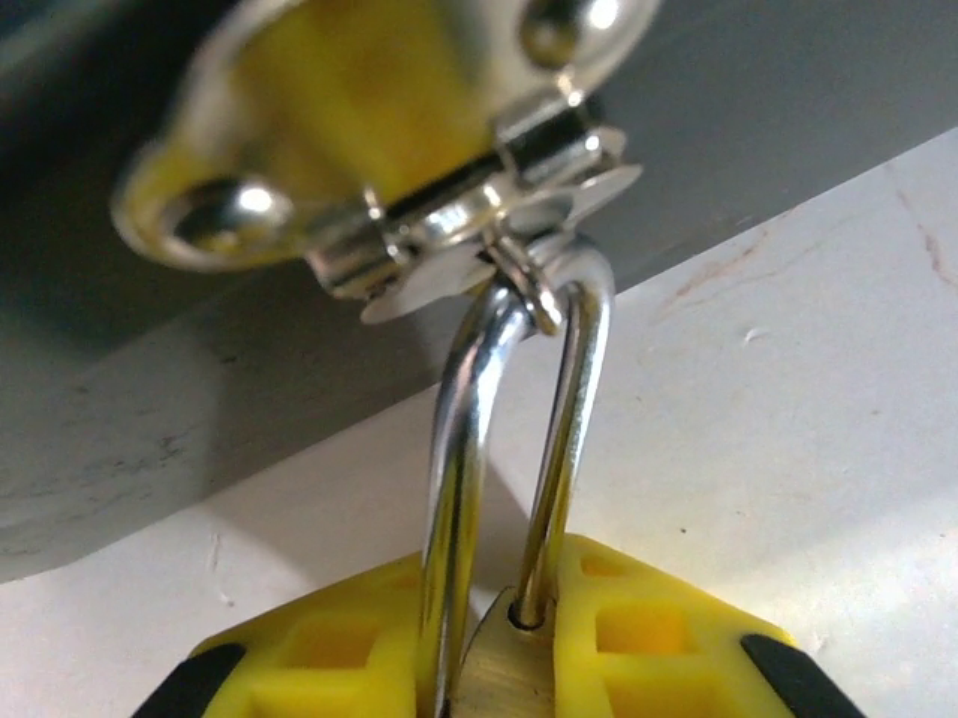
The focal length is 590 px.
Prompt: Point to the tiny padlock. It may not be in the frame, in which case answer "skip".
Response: <506, 679>

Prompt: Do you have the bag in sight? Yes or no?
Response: No.

